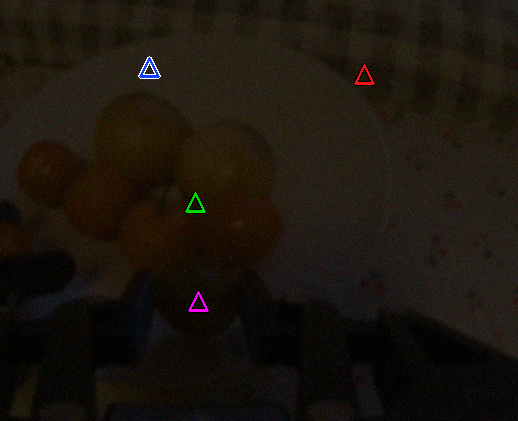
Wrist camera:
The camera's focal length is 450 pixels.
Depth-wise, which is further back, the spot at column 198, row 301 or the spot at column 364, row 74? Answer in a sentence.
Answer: Depth comparison of the spot at column 198, row 301 and the spot at column 364, row 74: the farther is the spot at column 364, row 74.
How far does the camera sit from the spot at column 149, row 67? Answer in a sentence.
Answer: The distance from the camera to the spot at column 149, row 67 is 0.266 m.
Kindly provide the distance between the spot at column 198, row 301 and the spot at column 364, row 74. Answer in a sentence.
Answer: The Euclidean distance from the spot at column 198, row 301 to the spot at column 364, row 74 measures 0.204 m.
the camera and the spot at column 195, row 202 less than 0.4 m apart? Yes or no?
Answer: yes
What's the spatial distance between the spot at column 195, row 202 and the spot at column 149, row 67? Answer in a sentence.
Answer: Measured in 3D, the distance from the spot at column 195, row 202 to the spot at column 149, row 67 is 0.106 m.
